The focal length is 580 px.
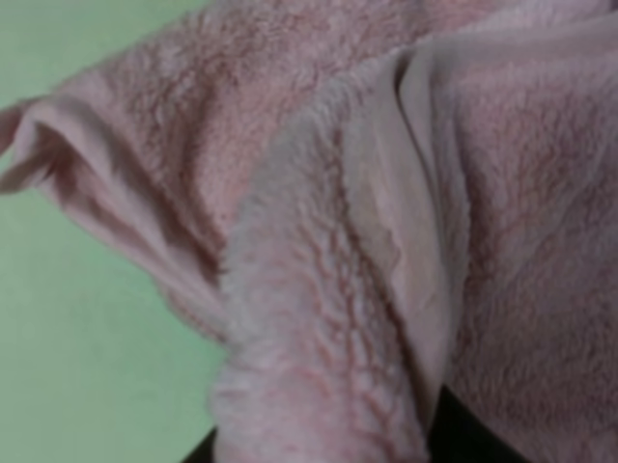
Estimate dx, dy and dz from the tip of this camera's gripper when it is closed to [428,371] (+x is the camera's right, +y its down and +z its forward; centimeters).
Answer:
(1.6, -0.7, -2.4)

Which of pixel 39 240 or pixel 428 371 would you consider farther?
pixel 39 240

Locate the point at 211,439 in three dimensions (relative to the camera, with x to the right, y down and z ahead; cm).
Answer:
(-1.5, 3.0, 8.5)

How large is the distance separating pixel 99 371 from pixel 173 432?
0.114 feet

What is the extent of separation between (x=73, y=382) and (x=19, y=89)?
0.344 ft

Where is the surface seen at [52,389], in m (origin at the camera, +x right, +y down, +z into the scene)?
(-0.095, 0.056, 0.214)

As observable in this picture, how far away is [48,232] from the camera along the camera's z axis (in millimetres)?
208

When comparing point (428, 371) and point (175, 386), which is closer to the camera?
point (428, 371)

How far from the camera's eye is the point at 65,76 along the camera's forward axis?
20.2 cm

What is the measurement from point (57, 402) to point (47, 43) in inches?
4.99

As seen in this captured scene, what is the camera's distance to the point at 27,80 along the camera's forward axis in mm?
202

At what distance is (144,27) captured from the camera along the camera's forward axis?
201 millimetres

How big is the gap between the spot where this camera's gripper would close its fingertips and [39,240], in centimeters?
13.4

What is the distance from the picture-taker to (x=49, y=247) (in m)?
0.208

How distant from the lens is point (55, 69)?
0.202 meters

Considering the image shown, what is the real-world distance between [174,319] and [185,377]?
0.072 ft

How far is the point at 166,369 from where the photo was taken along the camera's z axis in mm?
214

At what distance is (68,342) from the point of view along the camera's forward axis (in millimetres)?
213

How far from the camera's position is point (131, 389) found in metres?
0.215

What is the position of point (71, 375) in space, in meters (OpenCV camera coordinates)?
(-0.087, 0.051, 0.214)

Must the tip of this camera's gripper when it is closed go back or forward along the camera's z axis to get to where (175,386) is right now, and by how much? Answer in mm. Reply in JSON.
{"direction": "forward", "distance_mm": 92}

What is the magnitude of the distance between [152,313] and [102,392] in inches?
1.35

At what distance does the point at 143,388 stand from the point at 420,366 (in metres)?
0.142

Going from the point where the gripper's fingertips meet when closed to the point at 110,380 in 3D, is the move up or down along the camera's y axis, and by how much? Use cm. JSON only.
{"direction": "down", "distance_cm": 2.3}
